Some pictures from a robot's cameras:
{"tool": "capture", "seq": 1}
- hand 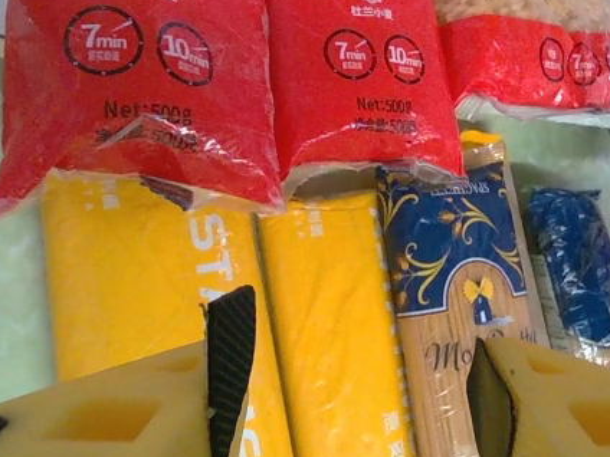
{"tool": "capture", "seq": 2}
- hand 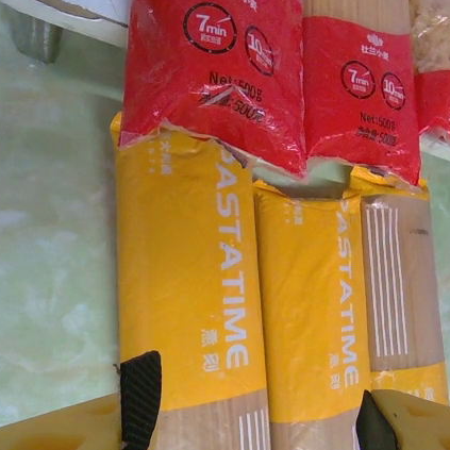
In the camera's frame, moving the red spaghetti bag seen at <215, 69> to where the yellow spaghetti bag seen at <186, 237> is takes 2.1 cm to the left, 6.1 cm down and 6.5 cm forward.
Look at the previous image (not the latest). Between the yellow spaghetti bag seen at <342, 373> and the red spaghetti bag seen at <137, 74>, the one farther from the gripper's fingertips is the yellow spaghetti bag.
